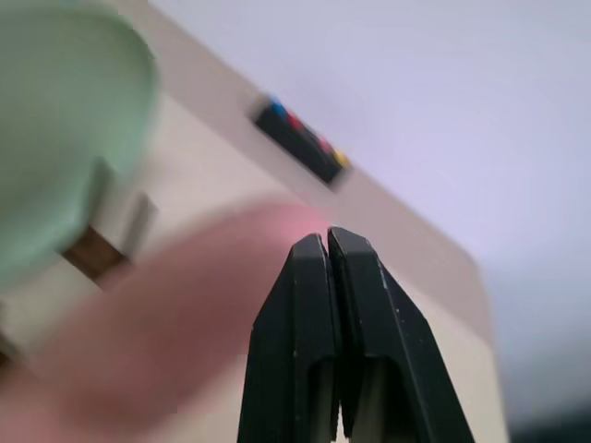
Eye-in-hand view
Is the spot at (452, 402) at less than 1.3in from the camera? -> No
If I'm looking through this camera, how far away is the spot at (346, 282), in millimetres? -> Measured from the camera, the spot at (346, 282) is 70mm away.
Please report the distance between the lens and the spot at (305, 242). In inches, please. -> From the viewpoint of this photo, the spot at (305, 242) is 3.4in away.
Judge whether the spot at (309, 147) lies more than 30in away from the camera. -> No
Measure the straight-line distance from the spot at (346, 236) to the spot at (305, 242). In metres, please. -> distance from the spot at (346, 236) to the spot at (305, 242) is roughly 0.010m
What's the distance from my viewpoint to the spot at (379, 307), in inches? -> The spot at (379, 307) appears at a camera distance of 2.5in.
